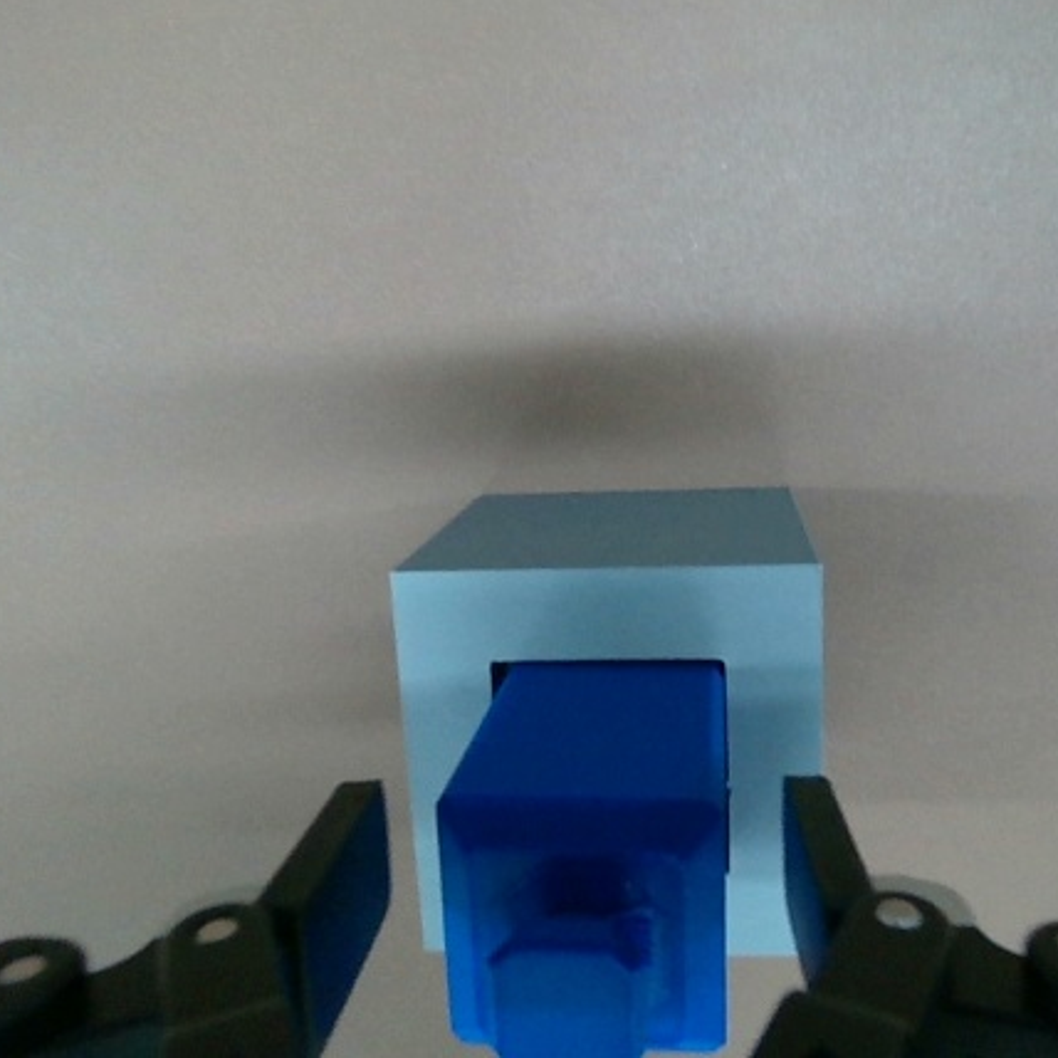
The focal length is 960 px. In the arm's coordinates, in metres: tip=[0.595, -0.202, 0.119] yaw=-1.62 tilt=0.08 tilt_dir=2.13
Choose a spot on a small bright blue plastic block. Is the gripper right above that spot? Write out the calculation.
Small bright blue plastic block: pixel (582, 809)
Going straight down, the gripper lands at: (591, 793)
Gap right in the picture ≈ 0.000 m
Gap up in the picture ≈ 0.003 m
Picture right, in the arm's axes = (cos(yaw), sin(yaw)) = (cos(-1.62), sin(-1.62)) = (-0.049, -0.999)
Picture up, in the arm's axes = (-sin(yaw), cos(yaw)) = (0.999, -0.049)
Move = gap right × picture right + gap up × picture up = 0.000 × (-0.049, -0.999) + 0.003 × (0.999, -0.049) = (0.003, 0.000) m
Goal = tip + move = (0.595, -0.202) + (0.003, 0.000) = (0.598, -0.202) m
Distance to move = √(0.003² + 0.000²) = 0.003 m
Lined up (within 0.02 m)? 0.003 < 0.02, so yes
